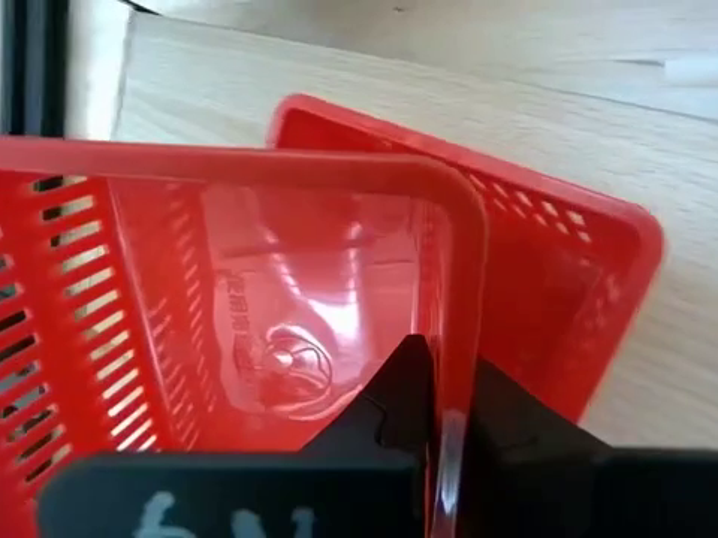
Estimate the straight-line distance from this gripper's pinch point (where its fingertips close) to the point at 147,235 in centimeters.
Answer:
9.2

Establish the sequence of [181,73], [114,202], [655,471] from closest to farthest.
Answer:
[655,471]
[114,202]
[181,73]

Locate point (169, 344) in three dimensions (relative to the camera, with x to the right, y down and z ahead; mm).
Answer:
(-65, 26, 169)

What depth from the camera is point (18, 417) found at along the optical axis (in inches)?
5.51

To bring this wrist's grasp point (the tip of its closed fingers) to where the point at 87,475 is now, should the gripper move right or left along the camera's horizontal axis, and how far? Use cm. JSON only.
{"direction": "left", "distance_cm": 3.4}

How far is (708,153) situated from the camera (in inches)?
6.26

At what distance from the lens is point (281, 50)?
239 millimetres

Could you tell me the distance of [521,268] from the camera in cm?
20.3

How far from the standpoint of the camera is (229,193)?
144 millimetres

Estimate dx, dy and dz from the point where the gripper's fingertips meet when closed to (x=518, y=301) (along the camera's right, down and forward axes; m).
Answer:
(0.054, -0.005, 0.097)

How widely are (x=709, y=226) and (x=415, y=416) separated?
0.477 ft

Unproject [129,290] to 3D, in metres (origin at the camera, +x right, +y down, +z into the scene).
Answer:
(-0.074, 0.007, 0.158)

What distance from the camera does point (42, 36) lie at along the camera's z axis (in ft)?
1.36

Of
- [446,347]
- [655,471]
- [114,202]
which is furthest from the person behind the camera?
[114,202]

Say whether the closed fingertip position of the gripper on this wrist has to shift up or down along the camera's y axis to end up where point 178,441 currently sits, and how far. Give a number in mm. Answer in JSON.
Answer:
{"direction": "down", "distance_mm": 44}

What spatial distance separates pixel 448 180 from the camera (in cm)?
6.0

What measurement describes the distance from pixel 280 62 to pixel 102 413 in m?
0.17

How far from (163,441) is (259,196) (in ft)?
0.32

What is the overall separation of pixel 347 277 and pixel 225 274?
1.55 inches

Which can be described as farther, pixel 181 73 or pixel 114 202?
pixel 181 73

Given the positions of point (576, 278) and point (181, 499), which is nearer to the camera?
point (181, 499)

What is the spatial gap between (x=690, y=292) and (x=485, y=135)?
0.309ft

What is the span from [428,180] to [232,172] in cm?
2.5

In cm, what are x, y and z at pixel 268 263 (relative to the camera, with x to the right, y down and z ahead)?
(-2.9, -0.2, 15.6)

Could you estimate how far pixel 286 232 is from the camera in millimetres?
151

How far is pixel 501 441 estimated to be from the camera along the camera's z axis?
5.9 centimetres

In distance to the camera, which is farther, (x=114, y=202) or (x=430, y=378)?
(x=114, y=202)
